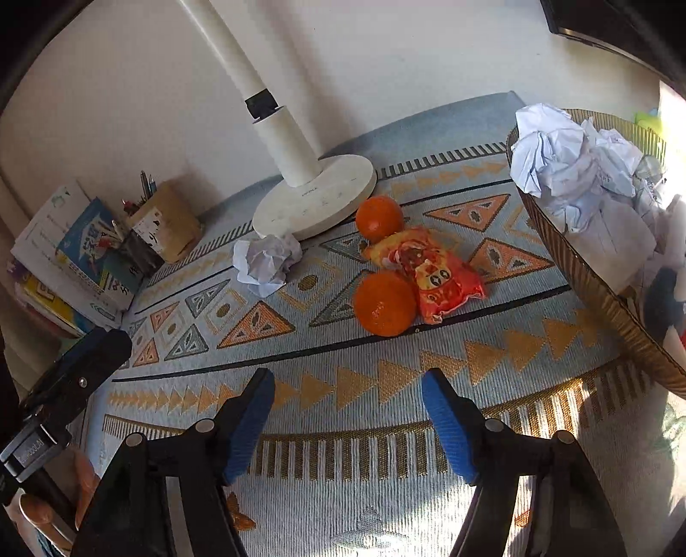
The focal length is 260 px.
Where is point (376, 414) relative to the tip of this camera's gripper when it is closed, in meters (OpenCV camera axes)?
(0.016, 0.027, 0.014)

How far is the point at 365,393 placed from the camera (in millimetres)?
153

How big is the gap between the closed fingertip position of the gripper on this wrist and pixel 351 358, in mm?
40

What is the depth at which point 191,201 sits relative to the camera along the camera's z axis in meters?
0.390

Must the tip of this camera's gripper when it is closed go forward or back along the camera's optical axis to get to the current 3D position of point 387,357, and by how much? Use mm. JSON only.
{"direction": "forward", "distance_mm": 31}

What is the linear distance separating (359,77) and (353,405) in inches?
14.57

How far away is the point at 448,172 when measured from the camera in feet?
0.789

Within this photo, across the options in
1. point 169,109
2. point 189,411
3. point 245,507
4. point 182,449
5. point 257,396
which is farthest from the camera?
point 169,109

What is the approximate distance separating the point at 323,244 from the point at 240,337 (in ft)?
0.379

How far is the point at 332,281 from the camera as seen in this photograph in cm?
21.4

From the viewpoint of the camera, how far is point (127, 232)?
34.8 cm

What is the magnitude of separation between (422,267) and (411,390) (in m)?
0.073

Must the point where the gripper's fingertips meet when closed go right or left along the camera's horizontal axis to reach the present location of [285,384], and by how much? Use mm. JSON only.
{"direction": "left", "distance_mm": 44}

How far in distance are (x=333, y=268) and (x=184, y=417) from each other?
0.197 m

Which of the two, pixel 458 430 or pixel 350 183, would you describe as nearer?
pixel 458 430

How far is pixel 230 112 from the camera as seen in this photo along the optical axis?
0.275 m

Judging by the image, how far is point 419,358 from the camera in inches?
5.97

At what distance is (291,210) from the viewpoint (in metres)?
0.275

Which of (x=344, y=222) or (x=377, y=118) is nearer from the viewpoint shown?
(x=344, y=222)

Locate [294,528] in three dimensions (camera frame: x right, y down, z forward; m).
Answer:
(-0.031, 0.137, 0.115)

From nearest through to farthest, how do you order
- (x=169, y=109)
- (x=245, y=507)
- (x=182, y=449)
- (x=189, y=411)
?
(x=182, y=449) → (x=245, y=507) → (x=189, y=411) → (x=169, y=109)

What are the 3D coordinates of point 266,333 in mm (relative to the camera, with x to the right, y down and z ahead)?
(-65, 24, 210)

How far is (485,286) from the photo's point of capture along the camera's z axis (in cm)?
14.7

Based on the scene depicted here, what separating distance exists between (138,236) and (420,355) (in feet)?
1.693

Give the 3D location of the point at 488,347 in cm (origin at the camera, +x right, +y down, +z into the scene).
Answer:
(8.3, 2.5, 13.7)

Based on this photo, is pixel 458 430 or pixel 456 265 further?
pixel 456 265

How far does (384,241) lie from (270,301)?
0.376ft
